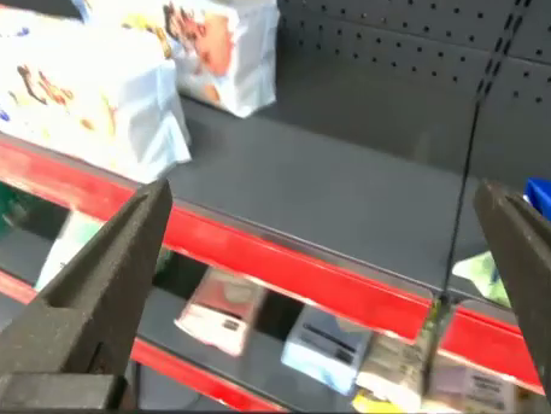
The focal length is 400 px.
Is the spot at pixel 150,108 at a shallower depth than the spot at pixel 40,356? nope
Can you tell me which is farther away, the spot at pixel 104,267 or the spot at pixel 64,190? the spot at pixel 64,190
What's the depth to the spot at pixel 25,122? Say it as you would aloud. thirty-three centimetres
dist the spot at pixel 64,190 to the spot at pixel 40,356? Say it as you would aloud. thirty-one centimetres
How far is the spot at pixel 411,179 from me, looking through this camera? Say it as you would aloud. thirty-four centimetres
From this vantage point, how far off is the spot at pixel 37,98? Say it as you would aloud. thirty centimetres
